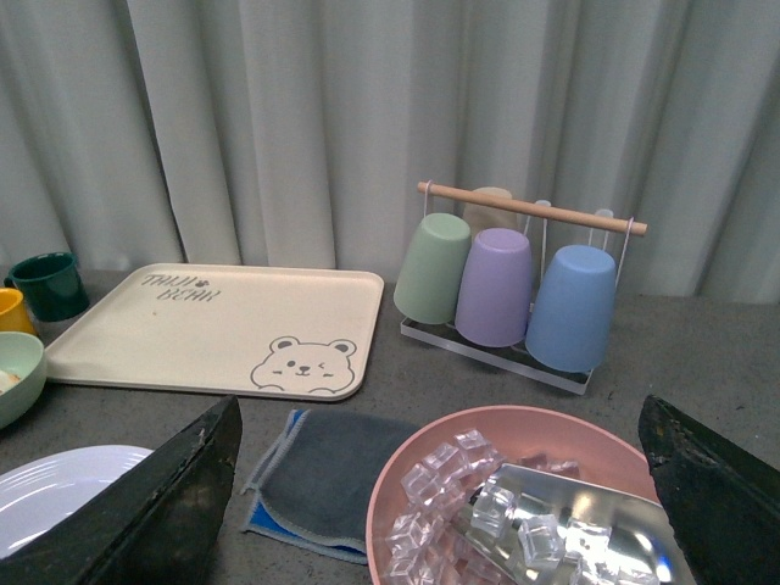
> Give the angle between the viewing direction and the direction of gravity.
60 deg
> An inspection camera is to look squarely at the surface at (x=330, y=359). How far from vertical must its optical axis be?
1 deg
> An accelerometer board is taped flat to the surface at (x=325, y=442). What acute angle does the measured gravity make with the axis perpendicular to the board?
6 deg
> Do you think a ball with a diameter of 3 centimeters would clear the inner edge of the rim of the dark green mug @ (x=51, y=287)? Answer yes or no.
yes
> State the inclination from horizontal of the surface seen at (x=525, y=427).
75 deg
